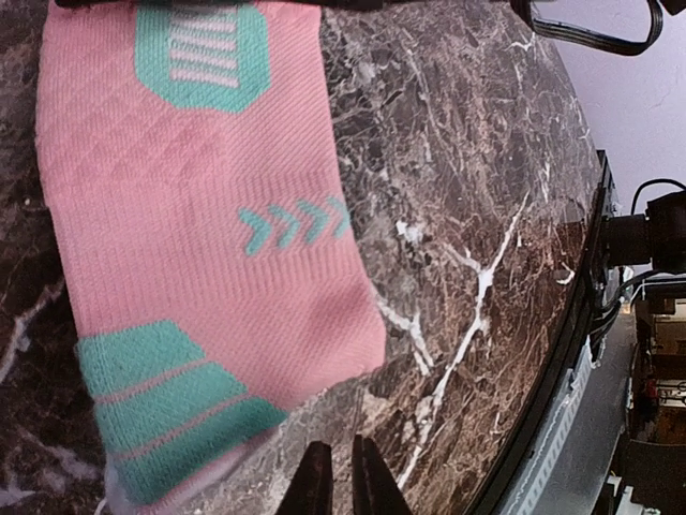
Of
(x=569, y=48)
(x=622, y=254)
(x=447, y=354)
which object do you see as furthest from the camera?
(x=569, y=48)

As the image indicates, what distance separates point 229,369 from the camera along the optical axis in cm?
9.6

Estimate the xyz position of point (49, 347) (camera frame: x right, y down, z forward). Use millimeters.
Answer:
(-79, 25, 80)

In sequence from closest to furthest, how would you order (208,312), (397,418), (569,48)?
(208,312) < (397,418) < (569,48)

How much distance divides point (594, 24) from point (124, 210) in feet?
1.994

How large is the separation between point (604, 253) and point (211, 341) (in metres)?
0.447

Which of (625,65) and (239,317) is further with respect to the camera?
(625,65)

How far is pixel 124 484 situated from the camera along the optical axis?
0.209 ft

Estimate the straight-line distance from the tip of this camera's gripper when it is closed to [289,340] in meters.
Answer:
0.036

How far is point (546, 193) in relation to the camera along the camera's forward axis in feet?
0.906

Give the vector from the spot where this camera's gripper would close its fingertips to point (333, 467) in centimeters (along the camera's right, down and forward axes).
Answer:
(-0.2, 3.0, 4.1)

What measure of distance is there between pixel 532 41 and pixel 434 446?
16.12 inches

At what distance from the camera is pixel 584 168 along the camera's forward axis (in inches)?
14.79

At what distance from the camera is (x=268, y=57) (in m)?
0.108

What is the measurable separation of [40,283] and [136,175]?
4.2 cm

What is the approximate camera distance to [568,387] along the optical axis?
28.7 centimetres

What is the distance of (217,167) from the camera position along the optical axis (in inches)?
3.84

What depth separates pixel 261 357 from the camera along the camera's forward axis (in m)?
0.100

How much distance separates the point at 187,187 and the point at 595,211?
1.577 feet

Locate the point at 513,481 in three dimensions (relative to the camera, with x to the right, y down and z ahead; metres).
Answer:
(0.140, 0.172, 0.226)

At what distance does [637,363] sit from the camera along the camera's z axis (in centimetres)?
56.9

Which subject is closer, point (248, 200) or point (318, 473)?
point (318, 473)

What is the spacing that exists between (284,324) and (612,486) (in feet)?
2.497

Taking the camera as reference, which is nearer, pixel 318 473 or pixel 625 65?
pixel 318 473

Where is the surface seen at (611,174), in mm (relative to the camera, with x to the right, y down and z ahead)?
(483, -147, 501)

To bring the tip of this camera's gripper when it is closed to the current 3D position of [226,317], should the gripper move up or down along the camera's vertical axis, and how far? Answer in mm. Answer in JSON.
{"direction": "up", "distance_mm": 38}

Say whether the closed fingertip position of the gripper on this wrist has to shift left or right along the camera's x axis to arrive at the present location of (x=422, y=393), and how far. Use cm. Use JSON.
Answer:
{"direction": "right", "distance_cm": 4.0}
